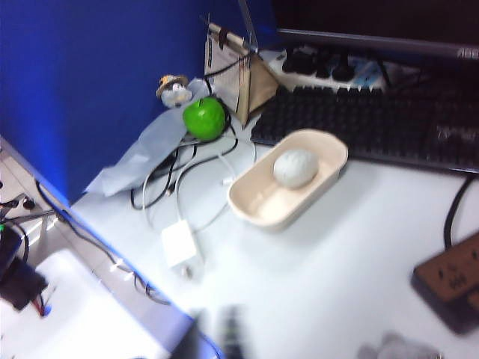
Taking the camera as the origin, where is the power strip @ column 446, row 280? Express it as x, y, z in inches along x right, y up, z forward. (8.0, -4.0, 13.5)
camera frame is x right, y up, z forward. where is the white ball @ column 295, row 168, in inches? (3.0, 0.6, 19.6)
